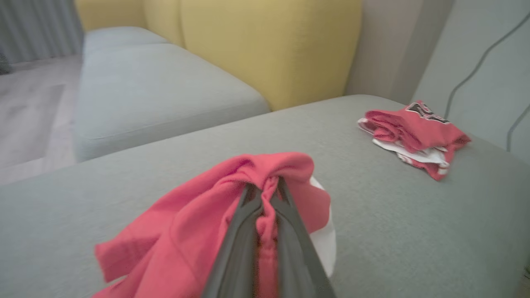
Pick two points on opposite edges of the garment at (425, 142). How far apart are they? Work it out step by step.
Physical size ≈ 16.0 cm
Edges: (380, 110), (451, 160)
Size in the image = √((451 - 380)² + (160 - 110)²) = 87 px
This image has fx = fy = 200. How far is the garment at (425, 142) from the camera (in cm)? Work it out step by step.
Distance from the camera = focal length × physical size / size in the image = 200 × 16.0 / 87 = 36.8 cm
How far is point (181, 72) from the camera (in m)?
0.757
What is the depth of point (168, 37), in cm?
159.6
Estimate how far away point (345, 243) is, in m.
0.232
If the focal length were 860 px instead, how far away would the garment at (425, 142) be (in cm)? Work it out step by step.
Distance from the camera = focal length × physical size / size in the image = 860 × 16.0 / 87 = 158.2 cm
